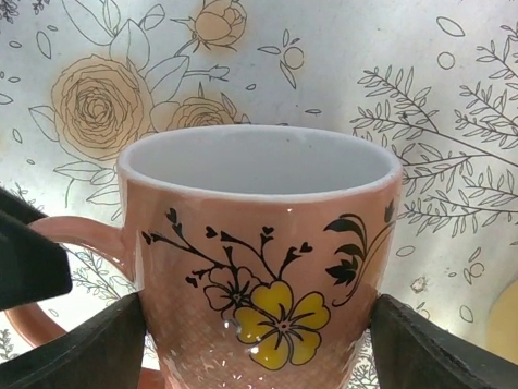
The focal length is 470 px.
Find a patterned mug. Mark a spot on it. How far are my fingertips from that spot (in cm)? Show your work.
Where the fingertips would meet: at (257, 304), depth ≈ 14.9 cm
Patterned mug: at (250, 245), depth ≈ 10.6 cm
Forward = object depth - fingertip depth = 10.6 - 14.9 = -4.3 cm
Right of the fingertips ≈ -0.1 cm
Down from the fingertips ≈ -1.8 cm
Distance = sqrt(forward^2 + right^2 + down^2) = sqrt((-4.3)^2 + (-0.1)^2 + (-1.8)^2) = 4.7 cm
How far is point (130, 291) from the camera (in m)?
0.202
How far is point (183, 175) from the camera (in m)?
0.154
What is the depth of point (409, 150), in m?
0.180
